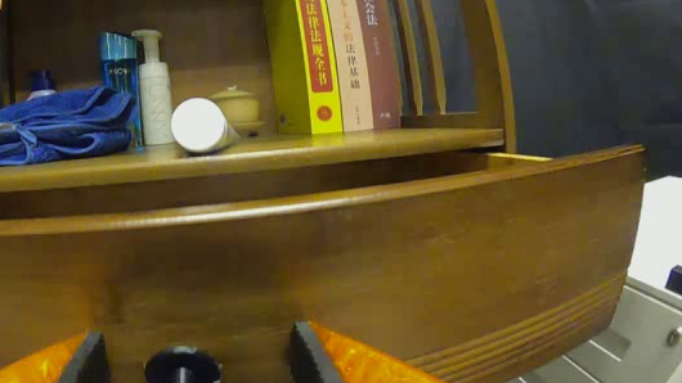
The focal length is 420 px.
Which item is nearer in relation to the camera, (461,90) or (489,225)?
(489,225)

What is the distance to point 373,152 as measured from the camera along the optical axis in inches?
12.66

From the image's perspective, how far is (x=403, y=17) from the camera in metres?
0.49

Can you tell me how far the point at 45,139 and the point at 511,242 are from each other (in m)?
0.39

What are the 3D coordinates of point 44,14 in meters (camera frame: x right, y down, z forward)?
(-0.453, -0.334, 0.495)

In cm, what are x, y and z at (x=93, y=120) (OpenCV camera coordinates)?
(-23.7, -8.0, 35.3)

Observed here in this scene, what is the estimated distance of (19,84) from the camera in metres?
0.50

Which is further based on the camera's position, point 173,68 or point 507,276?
point 173,68

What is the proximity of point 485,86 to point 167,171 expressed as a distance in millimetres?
294

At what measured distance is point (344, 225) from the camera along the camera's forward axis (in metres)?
0.16

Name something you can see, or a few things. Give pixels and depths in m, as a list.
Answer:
- drawer (188, 278): 0.142 m

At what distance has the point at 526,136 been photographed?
1.30m

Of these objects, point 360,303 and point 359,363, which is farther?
point 360,303

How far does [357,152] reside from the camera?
316 millimetres

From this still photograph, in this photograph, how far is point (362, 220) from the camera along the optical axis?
6.37 inches

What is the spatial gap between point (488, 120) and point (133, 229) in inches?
13.37

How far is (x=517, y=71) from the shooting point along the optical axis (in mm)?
1262

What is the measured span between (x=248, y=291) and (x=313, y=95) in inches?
15.34
